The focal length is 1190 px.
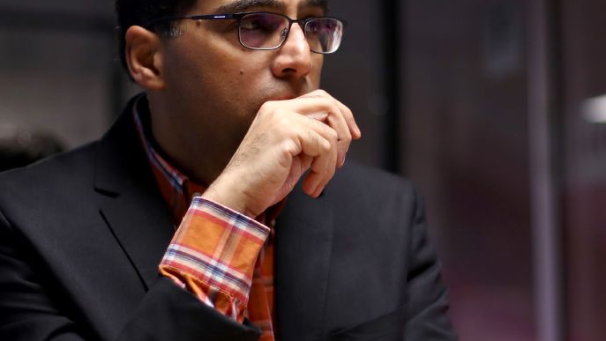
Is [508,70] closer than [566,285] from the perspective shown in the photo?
No

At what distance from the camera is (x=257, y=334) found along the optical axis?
131 cm

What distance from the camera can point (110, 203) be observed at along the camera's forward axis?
1.57 meters

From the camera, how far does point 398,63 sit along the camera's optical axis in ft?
17.7

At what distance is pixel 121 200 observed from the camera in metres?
1.57

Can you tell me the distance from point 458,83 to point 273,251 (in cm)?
477

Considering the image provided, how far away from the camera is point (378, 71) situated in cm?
608

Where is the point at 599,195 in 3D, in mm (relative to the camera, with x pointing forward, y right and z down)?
(5083, 1270, 106)

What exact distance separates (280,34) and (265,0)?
0.05 meters

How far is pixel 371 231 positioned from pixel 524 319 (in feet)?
13.7

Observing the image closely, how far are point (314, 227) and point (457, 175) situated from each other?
4757mm

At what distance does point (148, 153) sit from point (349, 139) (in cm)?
33

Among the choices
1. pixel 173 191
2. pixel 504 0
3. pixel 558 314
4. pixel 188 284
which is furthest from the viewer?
pixel 504 0

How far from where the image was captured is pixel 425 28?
20.3ft

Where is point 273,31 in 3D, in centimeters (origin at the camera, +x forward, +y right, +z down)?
(151, -4, -18)

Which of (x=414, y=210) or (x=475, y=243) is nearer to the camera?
(x=414, y=210)

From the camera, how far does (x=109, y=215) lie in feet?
5.09

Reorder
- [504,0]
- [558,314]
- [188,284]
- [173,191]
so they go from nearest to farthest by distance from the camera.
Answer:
[188,284]
[173,191]
[558,314]
[504,0]

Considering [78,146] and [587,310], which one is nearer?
[78,146]

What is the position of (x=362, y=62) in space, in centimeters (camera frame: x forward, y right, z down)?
(711, 35, -65)

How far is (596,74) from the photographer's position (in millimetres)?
5002

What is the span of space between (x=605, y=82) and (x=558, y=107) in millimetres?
345

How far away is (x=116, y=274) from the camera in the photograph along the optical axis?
1.50 metres
